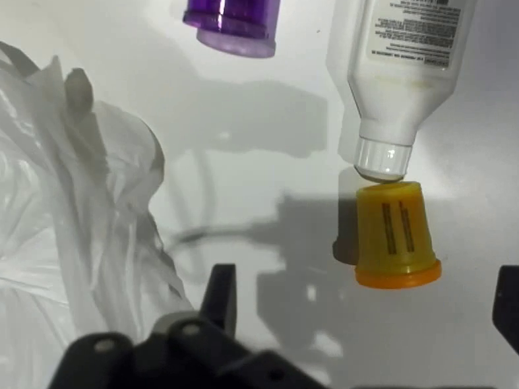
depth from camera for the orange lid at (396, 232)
27.7 cm.
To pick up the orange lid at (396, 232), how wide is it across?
4.2 cm.
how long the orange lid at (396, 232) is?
6.1 cm.
